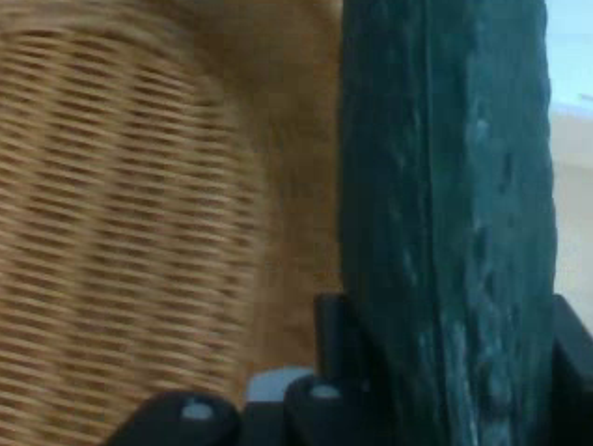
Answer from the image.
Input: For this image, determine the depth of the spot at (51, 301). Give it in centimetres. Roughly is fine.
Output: 41 centimetres
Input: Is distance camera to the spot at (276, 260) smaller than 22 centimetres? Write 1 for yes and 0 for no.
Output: 0
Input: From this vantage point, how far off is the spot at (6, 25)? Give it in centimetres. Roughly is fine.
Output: 42 centimetres
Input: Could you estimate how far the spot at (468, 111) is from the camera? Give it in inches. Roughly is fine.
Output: 6 inches
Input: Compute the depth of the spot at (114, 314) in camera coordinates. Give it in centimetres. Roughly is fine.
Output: 40 centimetres
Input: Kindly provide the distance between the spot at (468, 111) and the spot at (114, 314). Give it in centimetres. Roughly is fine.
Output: 28 centimetres
